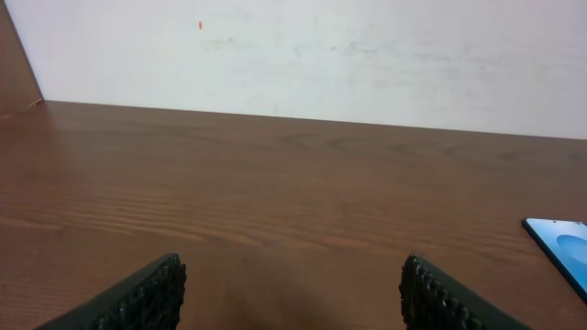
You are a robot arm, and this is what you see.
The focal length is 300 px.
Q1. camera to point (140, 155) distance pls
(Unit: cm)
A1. Point (140, 155) sits about 44.8 cm away.

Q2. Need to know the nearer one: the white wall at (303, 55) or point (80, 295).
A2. Point (80, 295) is nearer.

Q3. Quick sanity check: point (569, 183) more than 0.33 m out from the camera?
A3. yes

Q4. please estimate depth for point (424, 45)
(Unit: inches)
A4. Approximately 20.7 in.

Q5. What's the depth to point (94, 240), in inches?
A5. About 12.0 in from the camera.

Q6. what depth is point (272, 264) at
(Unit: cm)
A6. 29.4 cm.

